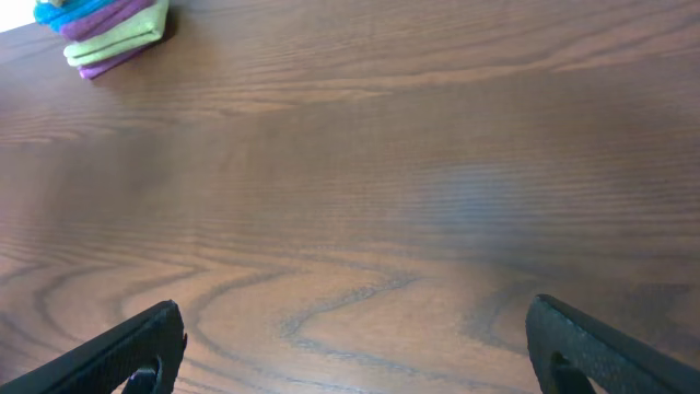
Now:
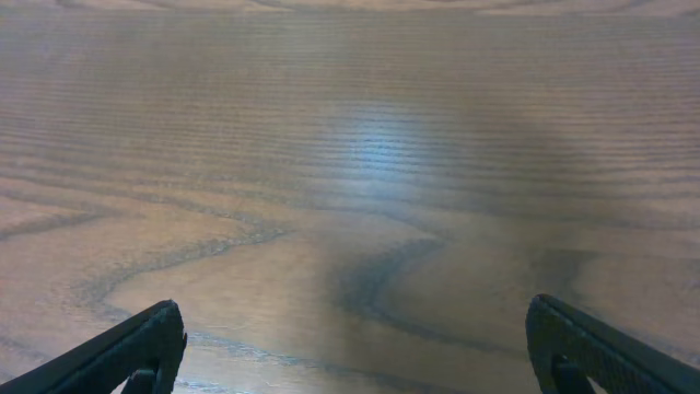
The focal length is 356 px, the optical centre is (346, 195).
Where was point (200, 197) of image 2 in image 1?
[348, 255]
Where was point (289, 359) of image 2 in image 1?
[431, 375]
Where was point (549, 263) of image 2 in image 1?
[643, 295]
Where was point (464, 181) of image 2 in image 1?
[556, 228]
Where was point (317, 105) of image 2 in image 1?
[425, 173]
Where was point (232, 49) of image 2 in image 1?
[351, 133]
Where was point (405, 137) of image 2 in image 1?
[500, 194]
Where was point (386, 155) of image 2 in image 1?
[487, 211]
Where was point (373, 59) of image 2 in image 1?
[465, 128]
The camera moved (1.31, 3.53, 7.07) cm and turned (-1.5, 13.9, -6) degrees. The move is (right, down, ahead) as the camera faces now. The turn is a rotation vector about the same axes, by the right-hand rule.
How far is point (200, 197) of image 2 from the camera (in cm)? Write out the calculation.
Match in image 1: (348, 255)
Lens distortion: small
Without the rotation = (348, 255) rotated by (1.5, -13.9, 6) degrees = (254, 242)
Shift in x = 254 - 200 = 54 px
Pixels from centre = 254 - 346 = -92 px
Depth = (focal length * move right - pixels from centre * move ahead) / shift = (356 * 1.31 - (-92) * 7.07) / 54 = (466.36 - (-650.44)) / 54 = 1116.8 / 54 = 20.7 cm
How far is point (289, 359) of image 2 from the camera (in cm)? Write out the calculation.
Match in image 1: (431, 375)
Lens distortion: small
Without the rotation = (431, 375) rotated by (1.5, -13.9, 6) degrees = (325, 363)
Shift in x = 325 - 289 = 36 px
Pixels from centre = 325 - 346 = -21 px
Depth = (focal length * move right - pixels from centre * move ahead) / shift = (356 * 1.31 - (-21) * 7.07) / 36 = (466.36 - (-148.47)) / 36 = 614.83 / 36 = 17.1 cm
